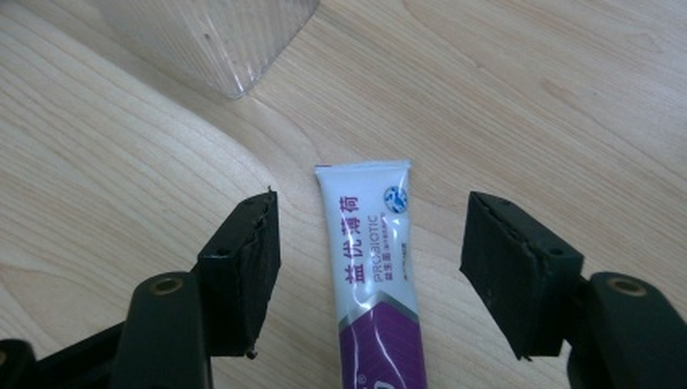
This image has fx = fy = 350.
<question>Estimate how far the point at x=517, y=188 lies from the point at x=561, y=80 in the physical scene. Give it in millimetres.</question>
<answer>71 millimetres</answer>
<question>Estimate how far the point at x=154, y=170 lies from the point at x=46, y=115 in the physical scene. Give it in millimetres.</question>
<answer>66 millimetres</answer>
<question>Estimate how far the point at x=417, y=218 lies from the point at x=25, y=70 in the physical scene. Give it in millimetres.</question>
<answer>220 millimetres</answer>
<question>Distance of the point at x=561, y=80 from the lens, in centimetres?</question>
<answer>19.5 centimetres</answer>
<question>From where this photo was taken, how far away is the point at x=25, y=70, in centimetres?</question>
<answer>18.6 centimetres</answer>
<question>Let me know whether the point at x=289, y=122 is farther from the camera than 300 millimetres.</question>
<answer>no</answer>
